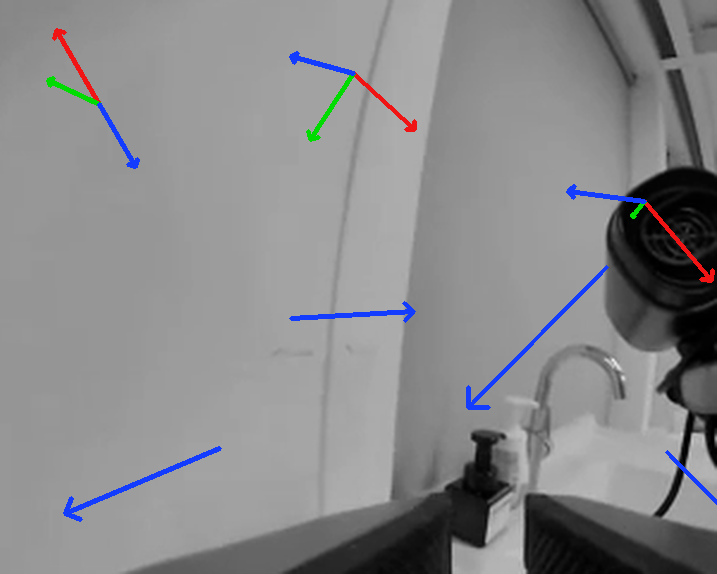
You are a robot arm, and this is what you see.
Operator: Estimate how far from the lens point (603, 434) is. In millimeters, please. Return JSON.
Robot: {"result_mm": 793}
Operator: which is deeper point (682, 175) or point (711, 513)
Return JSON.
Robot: {"result": "point (711, 513)"}
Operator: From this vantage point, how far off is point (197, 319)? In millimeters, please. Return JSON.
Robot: {"result_mm": 308}
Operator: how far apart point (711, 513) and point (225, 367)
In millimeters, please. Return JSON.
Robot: {"result_mm": 903}
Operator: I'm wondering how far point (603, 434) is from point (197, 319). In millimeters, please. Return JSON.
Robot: {"result_mm": 1014}
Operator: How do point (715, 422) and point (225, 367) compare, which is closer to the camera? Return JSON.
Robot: {"result": "point (715, 422)"}
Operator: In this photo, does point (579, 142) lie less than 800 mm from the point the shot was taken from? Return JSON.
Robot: {"result": false}
